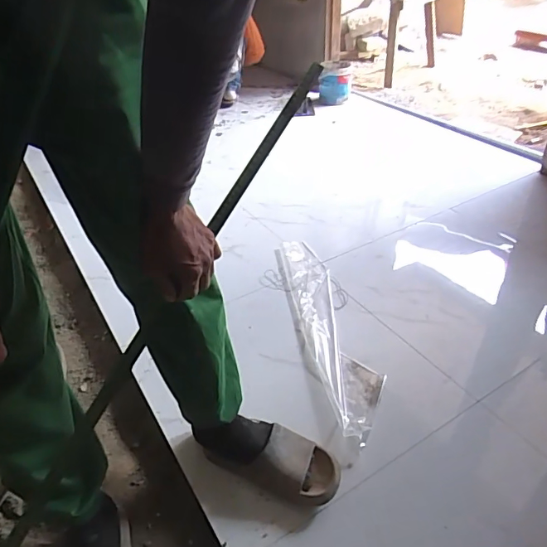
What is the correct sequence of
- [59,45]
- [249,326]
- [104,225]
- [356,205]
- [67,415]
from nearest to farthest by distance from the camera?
[59,45] < [104,225] < [67,415] < [249,326] < [356,205]

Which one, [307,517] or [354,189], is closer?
[307,517]

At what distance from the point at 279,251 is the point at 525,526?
0.97 meters

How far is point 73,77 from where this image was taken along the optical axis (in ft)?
1.76

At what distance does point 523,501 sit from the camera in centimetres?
120.6

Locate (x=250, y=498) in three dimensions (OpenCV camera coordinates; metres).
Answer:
(-0.042, 0.418, 0.870)

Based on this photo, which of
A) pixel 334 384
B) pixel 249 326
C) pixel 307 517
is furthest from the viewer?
pixel 249 326

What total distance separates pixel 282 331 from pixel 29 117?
81.5cm

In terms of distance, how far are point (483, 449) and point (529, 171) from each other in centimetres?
111.6

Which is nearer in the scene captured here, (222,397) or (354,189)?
(222,397)

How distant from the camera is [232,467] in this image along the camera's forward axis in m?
0.91

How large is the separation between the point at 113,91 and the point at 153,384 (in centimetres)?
67.9

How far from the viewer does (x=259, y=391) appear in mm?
1081

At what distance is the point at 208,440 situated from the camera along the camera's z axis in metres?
0.94

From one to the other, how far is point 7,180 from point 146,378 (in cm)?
61.5

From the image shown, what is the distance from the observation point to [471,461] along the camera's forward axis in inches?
55.67

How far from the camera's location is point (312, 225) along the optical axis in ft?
5.46

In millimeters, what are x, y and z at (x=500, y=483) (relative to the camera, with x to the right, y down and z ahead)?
(634, 587, 1311)

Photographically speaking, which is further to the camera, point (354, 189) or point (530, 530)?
point (354, 189)

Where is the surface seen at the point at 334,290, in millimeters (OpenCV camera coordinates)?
(173, 48, 1331)

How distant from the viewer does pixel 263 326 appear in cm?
123.2

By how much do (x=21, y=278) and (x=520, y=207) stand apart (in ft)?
6.37

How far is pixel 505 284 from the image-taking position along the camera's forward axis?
7.538ft
